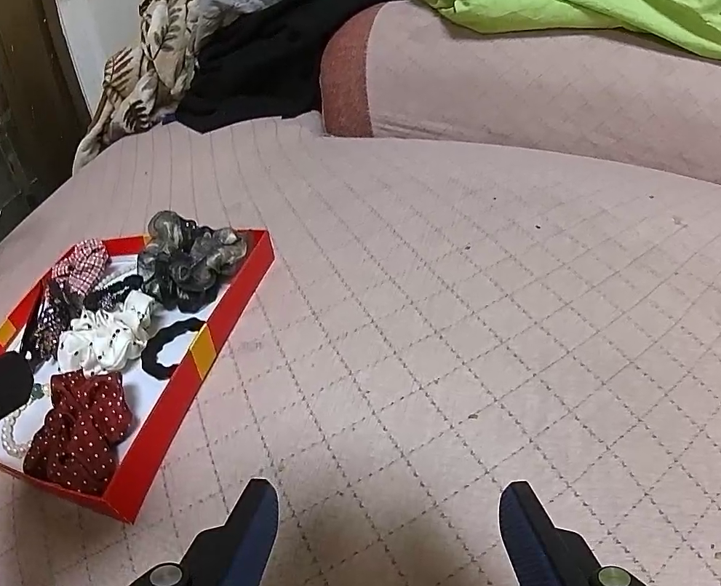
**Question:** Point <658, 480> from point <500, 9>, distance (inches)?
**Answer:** Estimated: 22.4 inches.

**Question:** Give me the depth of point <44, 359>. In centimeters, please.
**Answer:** Somewhere near 31.9 centimeters.

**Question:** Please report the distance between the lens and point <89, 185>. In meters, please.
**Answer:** I'd estimate 0.696 meters.

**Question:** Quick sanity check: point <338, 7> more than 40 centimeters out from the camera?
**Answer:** yes

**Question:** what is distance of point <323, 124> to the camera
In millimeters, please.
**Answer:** About 719 millimeters from the camera.

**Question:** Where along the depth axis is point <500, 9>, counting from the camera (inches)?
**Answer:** About 19.3 inches.

